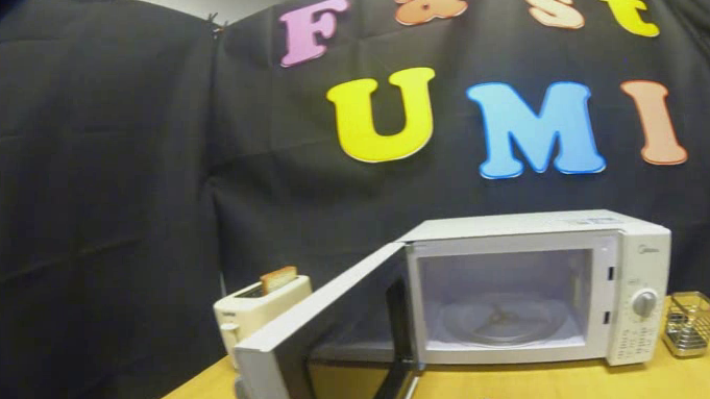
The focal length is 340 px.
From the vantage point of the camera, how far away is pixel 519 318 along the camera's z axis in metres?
0.501

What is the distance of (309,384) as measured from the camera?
171mm

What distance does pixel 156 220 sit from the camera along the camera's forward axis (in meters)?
0.865

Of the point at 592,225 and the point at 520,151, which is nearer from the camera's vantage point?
the point at 592,225

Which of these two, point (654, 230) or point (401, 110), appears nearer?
point (654, 230)

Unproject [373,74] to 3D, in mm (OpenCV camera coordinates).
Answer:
(44, -434, 959)

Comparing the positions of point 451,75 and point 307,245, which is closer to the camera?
point 451,75

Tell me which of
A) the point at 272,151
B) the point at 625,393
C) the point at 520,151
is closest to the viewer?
the point at 625,393

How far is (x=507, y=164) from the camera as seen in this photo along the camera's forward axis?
0.808m

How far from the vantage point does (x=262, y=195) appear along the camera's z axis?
104.4cm

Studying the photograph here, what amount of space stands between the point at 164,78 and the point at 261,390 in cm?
113.0

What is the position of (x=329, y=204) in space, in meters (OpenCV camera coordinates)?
(-0.071, 0.015, 0.970)

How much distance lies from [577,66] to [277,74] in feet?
2.989

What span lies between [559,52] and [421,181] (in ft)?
2.009

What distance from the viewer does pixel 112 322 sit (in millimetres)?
669

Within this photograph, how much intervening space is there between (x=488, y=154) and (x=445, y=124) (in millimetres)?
145

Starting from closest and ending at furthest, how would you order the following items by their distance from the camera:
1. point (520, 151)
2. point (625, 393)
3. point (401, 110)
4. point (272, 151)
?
point (625, 393) < point (520, 151) < point (401, 110) < point (272, 151)

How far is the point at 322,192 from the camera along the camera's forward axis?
3.215 feet

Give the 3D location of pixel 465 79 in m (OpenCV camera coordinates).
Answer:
(0.284, -0.396, 0.860)

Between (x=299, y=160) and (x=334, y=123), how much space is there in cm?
16.1

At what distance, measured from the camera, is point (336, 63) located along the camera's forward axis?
1.007m

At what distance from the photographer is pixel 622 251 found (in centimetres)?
33.4

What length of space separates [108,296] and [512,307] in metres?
0.947
